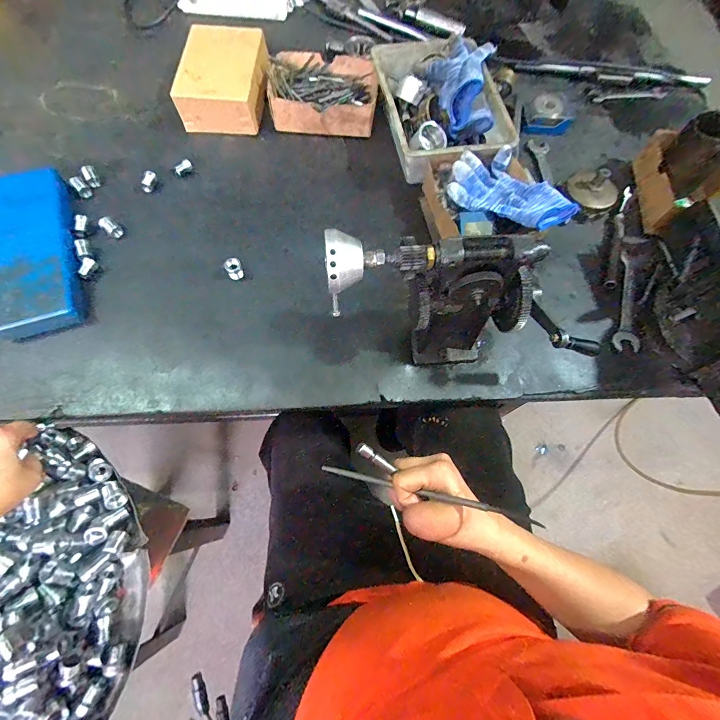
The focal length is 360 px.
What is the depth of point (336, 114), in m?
0.56
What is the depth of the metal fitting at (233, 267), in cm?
47.4
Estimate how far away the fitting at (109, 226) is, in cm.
48.8
